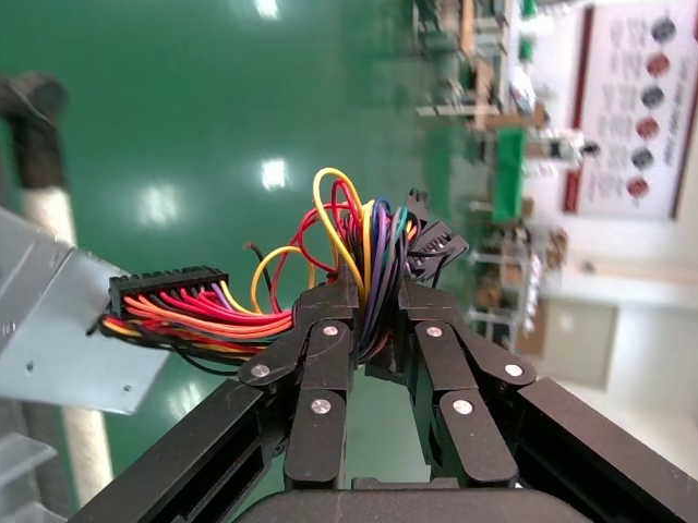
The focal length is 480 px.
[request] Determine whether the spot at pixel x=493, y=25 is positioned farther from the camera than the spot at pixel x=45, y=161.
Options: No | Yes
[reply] Yes
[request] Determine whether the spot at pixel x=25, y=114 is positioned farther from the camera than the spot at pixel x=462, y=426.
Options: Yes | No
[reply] Yes
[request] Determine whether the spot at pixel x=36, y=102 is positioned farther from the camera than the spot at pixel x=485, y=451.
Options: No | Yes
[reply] Yes
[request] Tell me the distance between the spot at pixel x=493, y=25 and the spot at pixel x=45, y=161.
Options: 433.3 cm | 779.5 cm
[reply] 433.3 cm
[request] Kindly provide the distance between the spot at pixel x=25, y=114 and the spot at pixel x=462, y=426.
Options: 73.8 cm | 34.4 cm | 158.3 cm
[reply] 34.4 cm
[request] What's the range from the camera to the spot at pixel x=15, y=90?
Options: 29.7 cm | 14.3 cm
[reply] 29.7 cm
